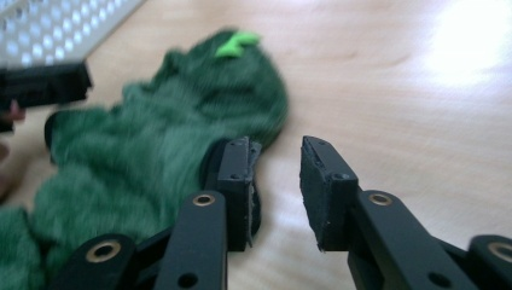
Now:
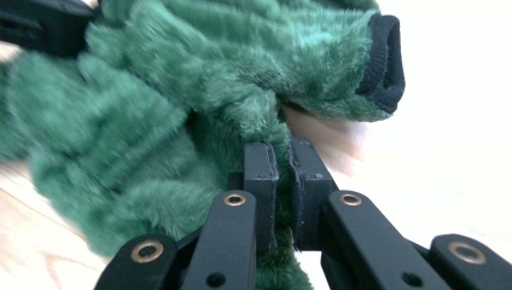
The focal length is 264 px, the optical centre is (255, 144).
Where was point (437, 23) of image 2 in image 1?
[371, 31]
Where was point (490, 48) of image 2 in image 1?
[427, 40]
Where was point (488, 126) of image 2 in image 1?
[420, 124]
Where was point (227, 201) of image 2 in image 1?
on the gripper
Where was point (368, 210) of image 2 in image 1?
on the gripper
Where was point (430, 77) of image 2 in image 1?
[360, 89]
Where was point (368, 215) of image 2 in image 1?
on the gripper
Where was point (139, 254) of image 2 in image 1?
on the gripper
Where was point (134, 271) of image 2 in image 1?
on the gripper
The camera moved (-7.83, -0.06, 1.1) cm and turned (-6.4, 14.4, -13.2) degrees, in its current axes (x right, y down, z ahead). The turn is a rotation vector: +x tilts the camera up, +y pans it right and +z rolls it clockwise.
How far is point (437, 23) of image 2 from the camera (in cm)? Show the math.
Same point in image 1: (371, 31)
Lens distortion: small
Corrected for the turn = (371, 31) rotated by (6.4, -14.4, 13.2) degrees = (327, 28)
Parallax in x = 327 − 437 = -110 px
Pixels from centre = 327 − 255 = 72 px
Depth = (focal length × move right − pixels from centre × move ahead) ÷ parallax = (264 × (-7.83) − 72 × 1.1) ÷ (-110) = (-2067.12 − 79.2) ÷ (-110) = -2146.32 ÷ (-110) = 19.5 cm
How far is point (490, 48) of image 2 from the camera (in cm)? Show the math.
Same point in image 1: (427, 40)
Lens distortion: small
Corrected for the turn = (427, 40) rotated by (6.4, -14.4, 13.2) degrees = (369, 52)
Parallax in x = 369 − 490 = -121 px
Pixels from centre = 369 − 255 = 114 px
Depth = (focal length × move right − pixels from centre × move ahead) ÷ parallax = (264 × (-7.83) − 114 × 1.1) ÷ (-121) = (-2067.12 − 125.4) ÷ (-121) = -2192.52 ÷ (-121) = 18.1 cm
